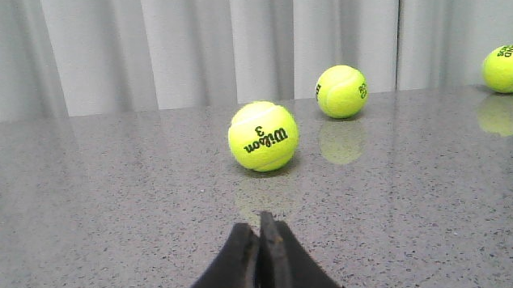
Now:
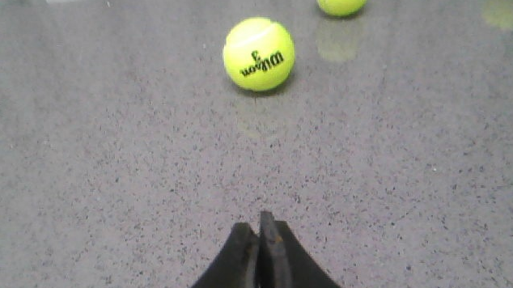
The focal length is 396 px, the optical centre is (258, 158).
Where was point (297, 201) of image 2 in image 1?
hidden
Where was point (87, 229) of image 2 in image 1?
out of view
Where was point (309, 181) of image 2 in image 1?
[317, 246]
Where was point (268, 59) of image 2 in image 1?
[271, 134]
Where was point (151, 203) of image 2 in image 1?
[140, 270]
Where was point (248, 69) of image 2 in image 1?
[252, 145]
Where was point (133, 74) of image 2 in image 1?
[140, 163]
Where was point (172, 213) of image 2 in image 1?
[162, 279]
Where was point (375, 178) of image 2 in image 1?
[391, 242]
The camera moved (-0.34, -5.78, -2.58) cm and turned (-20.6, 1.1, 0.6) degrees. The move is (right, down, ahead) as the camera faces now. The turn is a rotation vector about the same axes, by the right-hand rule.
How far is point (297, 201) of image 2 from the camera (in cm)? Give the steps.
Match in image 1: hidden, so can't triangulate
Depth by eye ≈ 29.2 cm
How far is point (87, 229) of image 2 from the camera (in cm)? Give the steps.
Match in image 1: out of view, so can't triangulate
Depth by eye ≈ 29.6 cm
